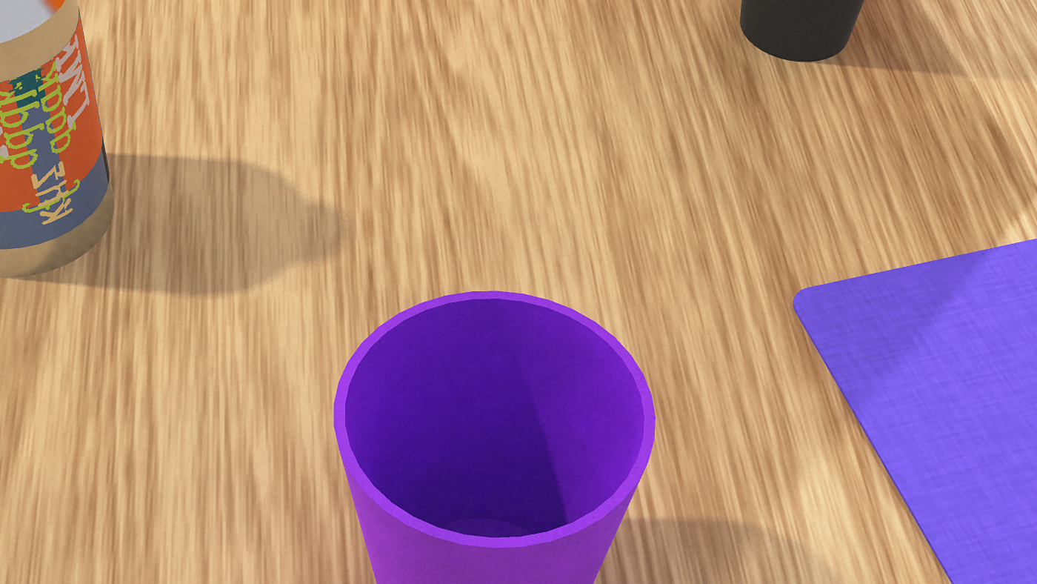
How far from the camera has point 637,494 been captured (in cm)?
52.5

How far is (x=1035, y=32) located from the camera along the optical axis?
0.70m

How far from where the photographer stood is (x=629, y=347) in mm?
567

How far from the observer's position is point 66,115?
53.6 cm

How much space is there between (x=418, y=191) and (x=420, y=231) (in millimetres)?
22

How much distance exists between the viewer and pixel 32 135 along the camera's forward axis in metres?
0.53

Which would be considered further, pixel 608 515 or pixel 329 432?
pixel 329 432

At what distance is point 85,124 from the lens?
0.55 metres

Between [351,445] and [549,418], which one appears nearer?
[351,445]

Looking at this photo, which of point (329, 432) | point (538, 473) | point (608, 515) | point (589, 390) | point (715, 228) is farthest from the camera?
point (715, 228)

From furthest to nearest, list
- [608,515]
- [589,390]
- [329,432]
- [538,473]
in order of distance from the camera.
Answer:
[329,432] > [538,473] > [589,390] > [608,515]

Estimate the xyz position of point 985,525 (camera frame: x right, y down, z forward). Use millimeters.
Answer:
(155, 77, 523)

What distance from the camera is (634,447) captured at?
1.412ft

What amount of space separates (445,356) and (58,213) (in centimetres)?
17.9

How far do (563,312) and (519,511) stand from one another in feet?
0.28

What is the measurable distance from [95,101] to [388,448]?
0.611 ft

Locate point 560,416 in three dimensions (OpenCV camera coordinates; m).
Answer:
(0.012, 0.037, 0.471)

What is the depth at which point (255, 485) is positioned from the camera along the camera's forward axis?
51.8 cm

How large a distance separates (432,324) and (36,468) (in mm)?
157

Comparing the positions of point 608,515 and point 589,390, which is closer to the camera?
point 608,515

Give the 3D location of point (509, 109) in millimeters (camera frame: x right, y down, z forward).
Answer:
(-4, -75, 649)

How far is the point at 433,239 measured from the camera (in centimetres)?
59.7

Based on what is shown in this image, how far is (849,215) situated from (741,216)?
0.140 feet
